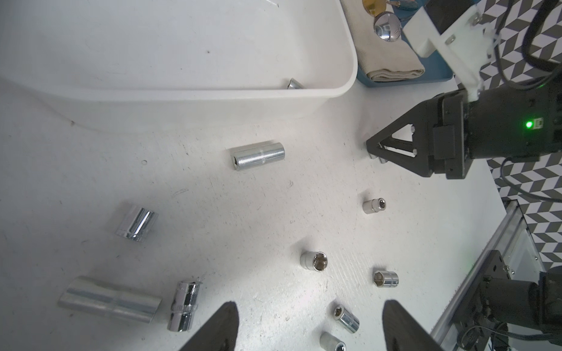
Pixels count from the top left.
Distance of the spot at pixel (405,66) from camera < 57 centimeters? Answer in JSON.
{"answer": true}
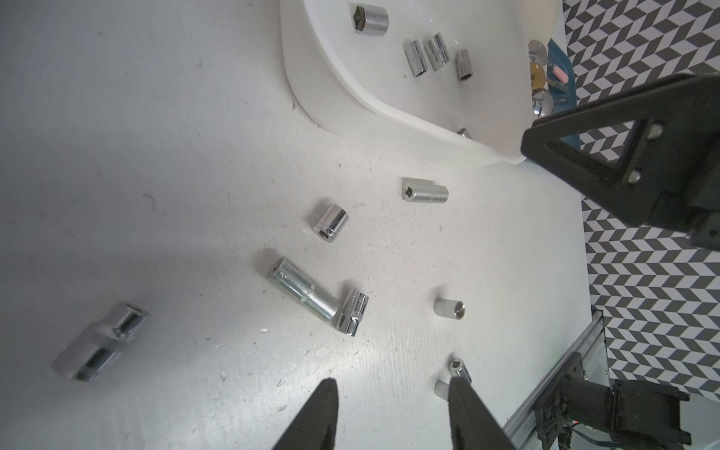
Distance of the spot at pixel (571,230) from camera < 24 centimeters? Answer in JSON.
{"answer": false}
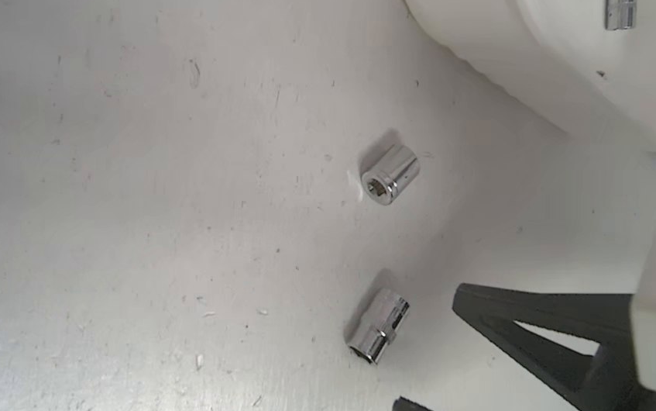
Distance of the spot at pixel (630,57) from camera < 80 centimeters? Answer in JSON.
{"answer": true}
